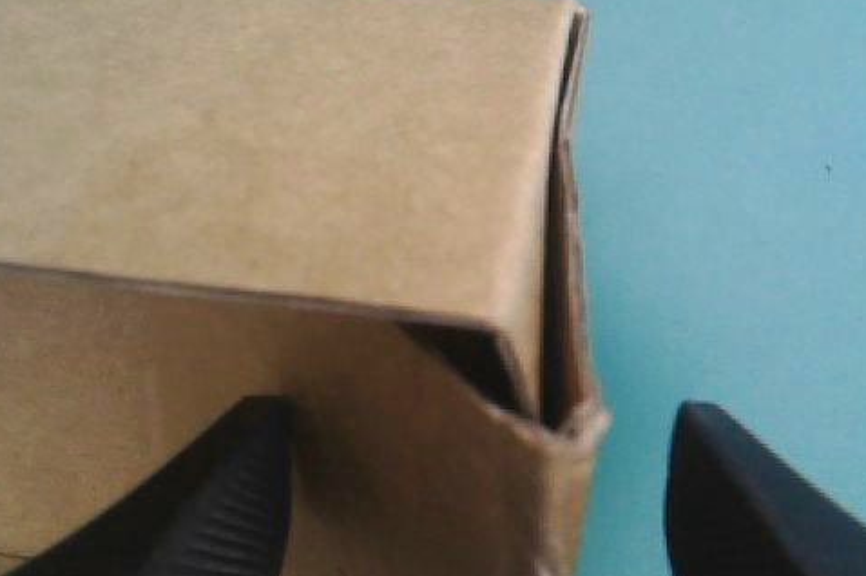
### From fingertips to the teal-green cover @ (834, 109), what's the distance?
17.8 centimetres

